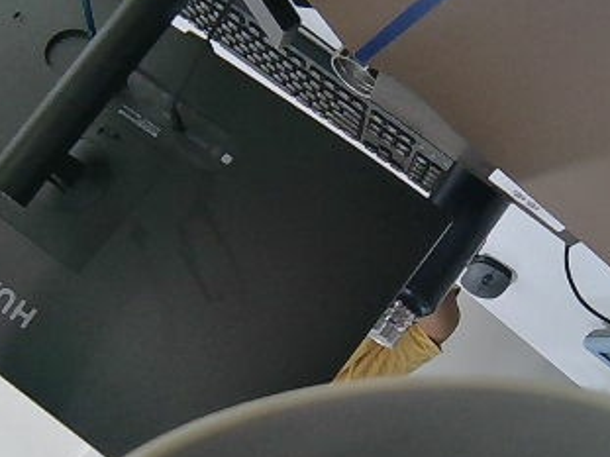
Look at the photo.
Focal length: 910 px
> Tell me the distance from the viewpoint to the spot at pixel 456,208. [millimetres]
Approx. 866 mm
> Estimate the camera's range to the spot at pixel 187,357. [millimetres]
Approx. 698 mm
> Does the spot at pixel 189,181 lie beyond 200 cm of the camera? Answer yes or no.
No
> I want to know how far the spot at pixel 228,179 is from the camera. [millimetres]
Approx. 748 mm
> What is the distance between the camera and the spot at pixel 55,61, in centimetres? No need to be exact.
Approx. 80 cm
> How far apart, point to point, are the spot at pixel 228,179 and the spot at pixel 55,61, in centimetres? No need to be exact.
Approx. 19 cm
